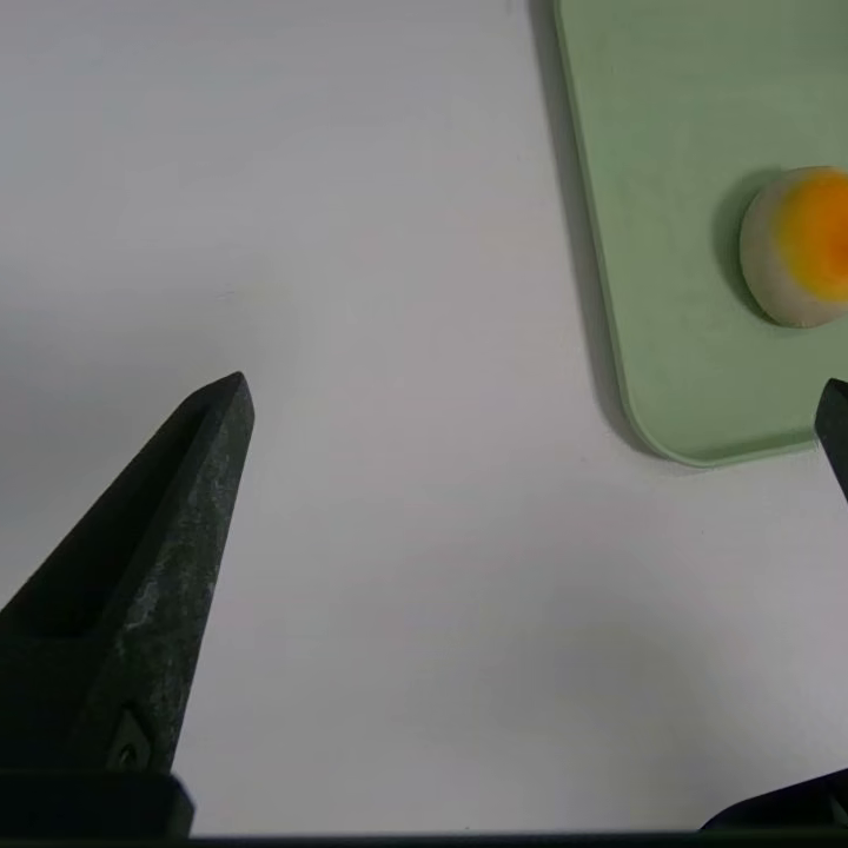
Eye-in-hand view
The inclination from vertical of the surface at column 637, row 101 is 89°.
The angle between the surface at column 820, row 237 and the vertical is 83°.
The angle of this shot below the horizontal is 81°.
